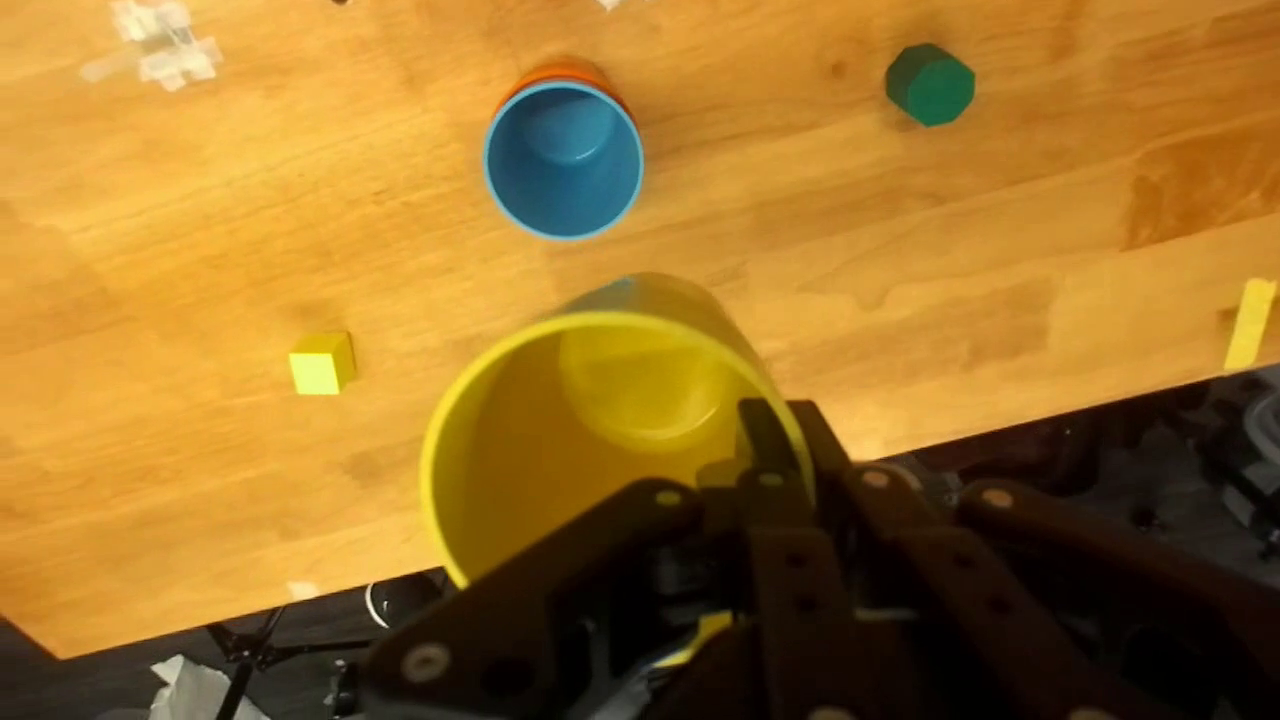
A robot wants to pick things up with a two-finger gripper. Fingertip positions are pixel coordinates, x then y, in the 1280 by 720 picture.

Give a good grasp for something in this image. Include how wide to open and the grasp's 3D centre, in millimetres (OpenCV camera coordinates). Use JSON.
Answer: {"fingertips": [[286, 354], [365, 356]], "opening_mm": 55, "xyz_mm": [-226, -5, 527]}

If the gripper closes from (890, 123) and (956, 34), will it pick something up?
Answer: Yes

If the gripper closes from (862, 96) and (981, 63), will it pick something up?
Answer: Yes

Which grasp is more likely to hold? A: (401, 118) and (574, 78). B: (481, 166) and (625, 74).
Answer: B

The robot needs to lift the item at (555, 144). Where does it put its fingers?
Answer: [[490, 99], [642, 111]]

